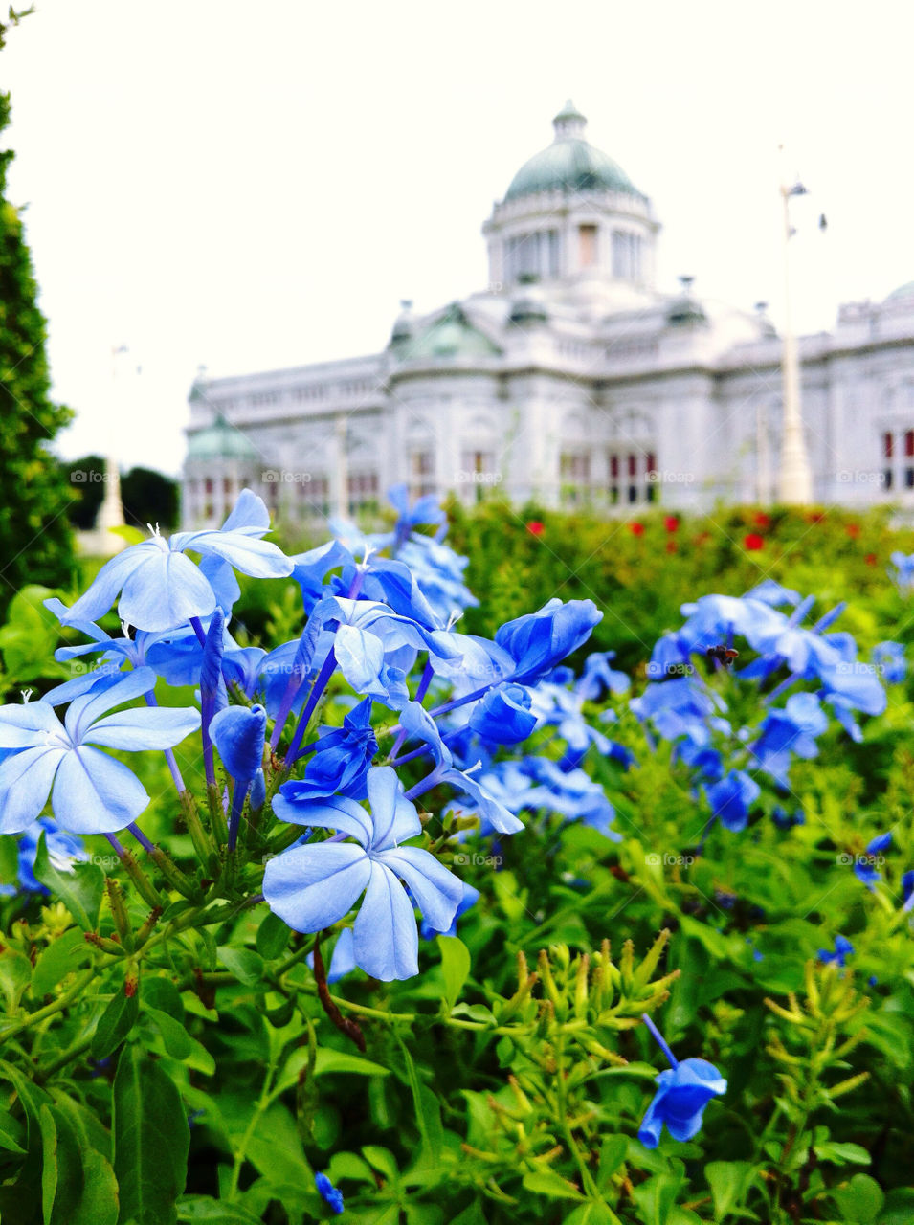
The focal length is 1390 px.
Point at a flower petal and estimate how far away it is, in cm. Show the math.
Location: (386, 928)
Opposite edges: (379, 862), (390, 980)
Apparent size = sqrt((390 - 379)^2 + (980 - 862)^2) = 119 px
Real size ≈ 1.6 cm
Distance from the camera = focal length * real size / apparent size = 1390 * 1.6 / 119 = 18.7 cm
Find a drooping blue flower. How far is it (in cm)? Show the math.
Location: (176, 576)
Opposite edges: (61, 617), (272, 544)
Apparent size = sqrt((272 - 61)^2 + (617 - 544)^2) = 223 px
Real size ≈ 3.3 cm
Distance from the camera = focal length * real size / apparent size = 1390 * 3.3 / 223 = 20.6 cm
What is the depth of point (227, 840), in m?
0.20
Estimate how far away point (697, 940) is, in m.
0.30
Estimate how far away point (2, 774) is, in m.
0.20
